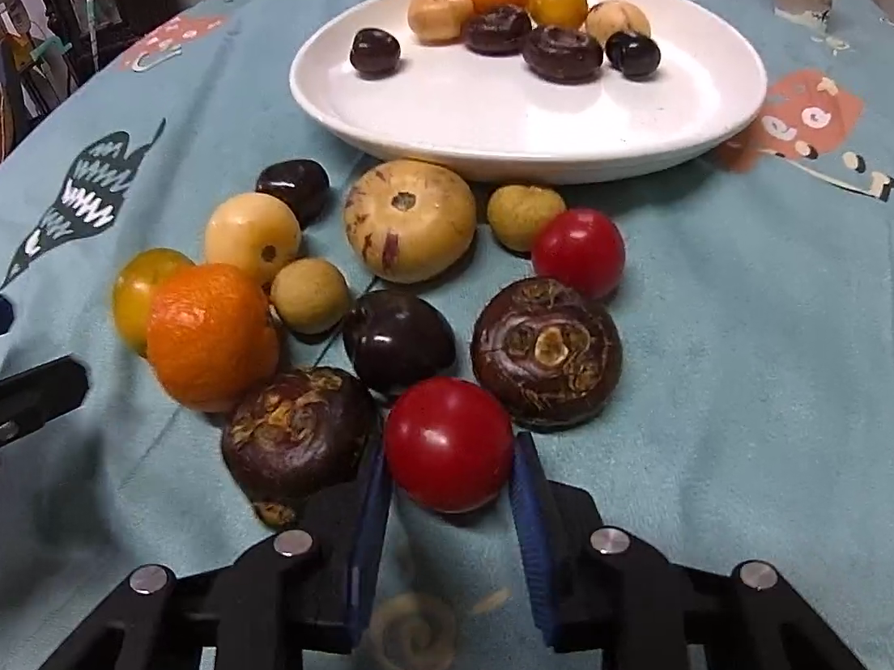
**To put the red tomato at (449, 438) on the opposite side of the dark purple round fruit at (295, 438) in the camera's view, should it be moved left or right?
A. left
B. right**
A

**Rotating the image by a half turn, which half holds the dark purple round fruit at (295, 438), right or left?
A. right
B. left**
A

